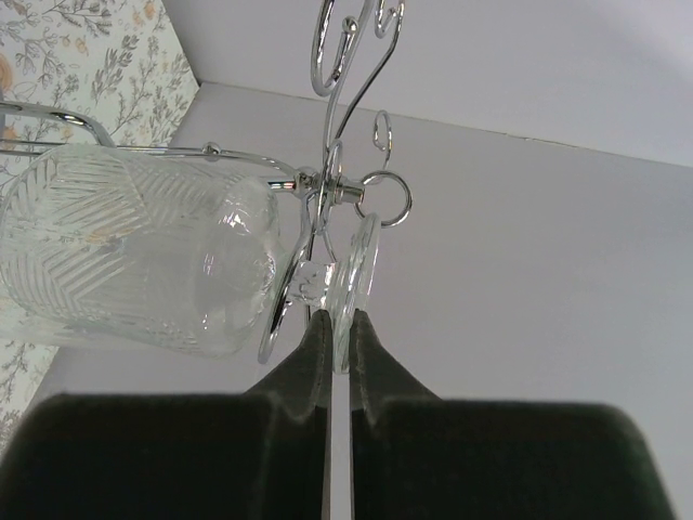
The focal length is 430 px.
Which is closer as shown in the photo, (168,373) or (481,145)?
(168,373)

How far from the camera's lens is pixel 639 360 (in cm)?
51.3

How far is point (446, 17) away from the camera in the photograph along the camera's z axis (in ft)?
1.658

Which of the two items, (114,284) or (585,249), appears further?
(585,249)

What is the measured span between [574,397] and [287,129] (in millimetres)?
534

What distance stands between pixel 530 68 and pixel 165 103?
0.493 m

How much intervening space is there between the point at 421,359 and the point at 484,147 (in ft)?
1.078

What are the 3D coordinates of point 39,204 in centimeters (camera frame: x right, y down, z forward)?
(-9.7, -1.9, 13.3)

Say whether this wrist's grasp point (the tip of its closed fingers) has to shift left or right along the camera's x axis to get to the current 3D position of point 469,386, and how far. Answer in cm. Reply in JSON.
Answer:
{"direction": "right", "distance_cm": 14.7}

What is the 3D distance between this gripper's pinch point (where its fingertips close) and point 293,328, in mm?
391

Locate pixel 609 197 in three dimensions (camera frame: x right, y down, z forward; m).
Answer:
(0.370, -0.095, 0.596)

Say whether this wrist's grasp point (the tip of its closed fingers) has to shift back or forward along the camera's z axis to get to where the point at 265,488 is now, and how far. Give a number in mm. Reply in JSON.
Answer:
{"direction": "back", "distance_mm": 116}

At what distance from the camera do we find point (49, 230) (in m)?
0.133

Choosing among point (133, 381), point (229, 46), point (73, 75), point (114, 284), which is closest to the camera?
point (114, 284)

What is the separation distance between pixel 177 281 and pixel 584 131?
637mm

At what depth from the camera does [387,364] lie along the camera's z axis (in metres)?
0.095

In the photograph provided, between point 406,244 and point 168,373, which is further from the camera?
point 406,244

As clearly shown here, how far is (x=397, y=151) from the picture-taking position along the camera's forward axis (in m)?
0.630

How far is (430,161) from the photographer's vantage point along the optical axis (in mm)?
622

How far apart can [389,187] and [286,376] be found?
542mm

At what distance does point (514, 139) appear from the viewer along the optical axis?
2.079 feet

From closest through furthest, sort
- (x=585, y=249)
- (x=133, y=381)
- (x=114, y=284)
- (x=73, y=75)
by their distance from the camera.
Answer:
(x=114, y=284) < (x=73, y=75) < (x=133, y=381) < (x=585, y=249)

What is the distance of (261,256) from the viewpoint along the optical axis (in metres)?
0.151

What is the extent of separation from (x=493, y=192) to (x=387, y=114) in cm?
20.1

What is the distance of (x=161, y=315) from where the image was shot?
137mm

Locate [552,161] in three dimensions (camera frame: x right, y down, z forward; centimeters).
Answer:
(30.1, -15.0, 61.8)

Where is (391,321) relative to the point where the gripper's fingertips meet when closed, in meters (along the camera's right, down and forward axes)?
(0.057, 0.052, 0.386)
